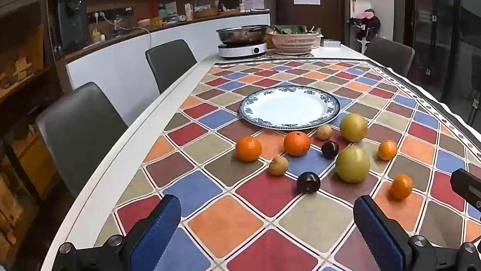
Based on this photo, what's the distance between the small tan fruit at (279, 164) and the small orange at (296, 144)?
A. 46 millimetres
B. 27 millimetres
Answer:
A. 46 millimetres
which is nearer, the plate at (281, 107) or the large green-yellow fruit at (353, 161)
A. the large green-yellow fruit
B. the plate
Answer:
A. the large green-yellow fruit
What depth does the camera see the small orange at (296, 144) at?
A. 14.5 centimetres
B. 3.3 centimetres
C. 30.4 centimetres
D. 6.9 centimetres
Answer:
C. 30.4 centimetres
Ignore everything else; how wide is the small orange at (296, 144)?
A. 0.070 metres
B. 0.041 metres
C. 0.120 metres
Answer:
B. 0.041 metres
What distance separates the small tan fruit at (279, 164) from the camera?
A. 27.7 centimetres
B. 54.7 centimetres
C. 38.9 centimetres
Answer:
A. 27.7 centimetres
